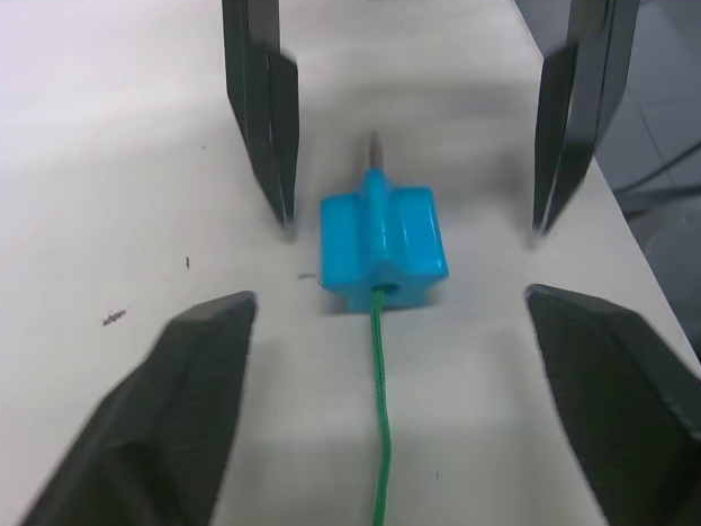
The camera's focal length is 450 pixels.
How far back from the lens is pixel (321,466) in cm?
10.9
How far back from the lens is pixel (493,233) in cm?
13.8
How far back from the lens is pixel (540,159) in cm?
12.7
